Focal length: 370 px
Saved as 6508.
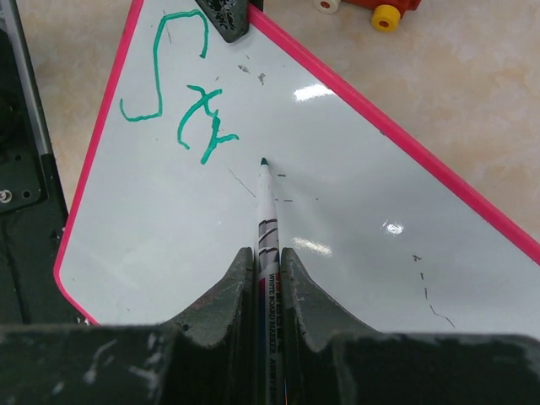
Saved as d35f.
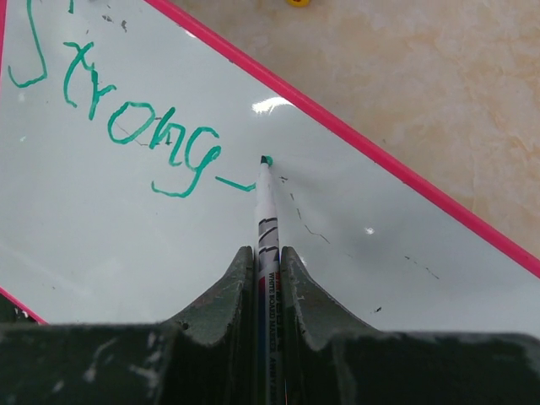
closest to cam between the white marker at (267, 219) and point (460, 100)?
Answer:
The white marker at (267, 219)
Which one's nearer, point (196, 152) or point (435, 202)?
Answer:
Point (435, 202)
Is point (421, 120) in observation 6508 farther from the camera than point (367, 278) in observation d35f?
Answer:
Yes
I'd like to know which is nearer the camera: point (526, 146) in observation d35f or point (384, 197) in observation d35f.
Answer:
Point (384, 197) in observation d35f
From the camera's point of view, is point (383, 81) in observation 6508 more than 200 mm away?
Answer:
Yes
